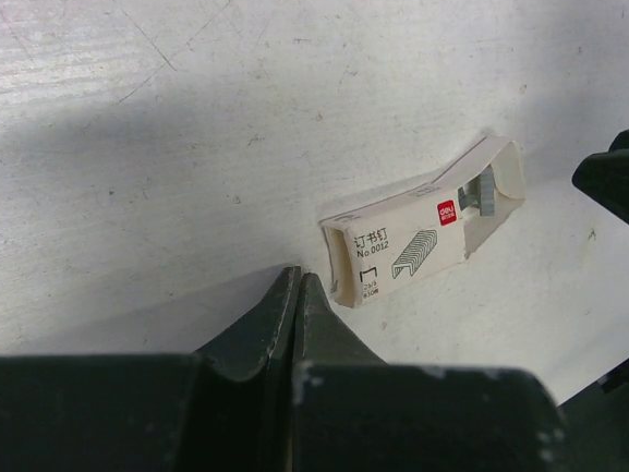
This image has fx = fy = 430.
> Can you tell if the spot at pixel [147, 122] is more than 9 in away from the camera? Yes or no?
No.
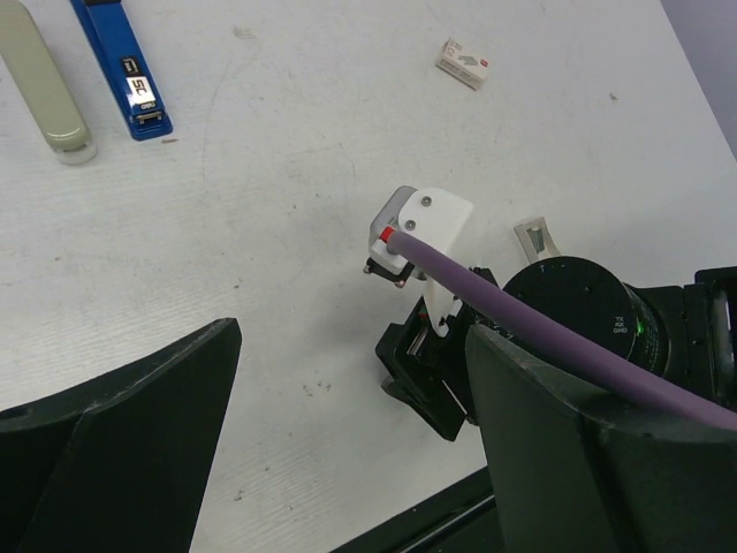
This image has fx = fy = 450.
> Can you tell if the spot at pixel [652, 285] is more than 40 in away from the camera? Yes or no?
No.
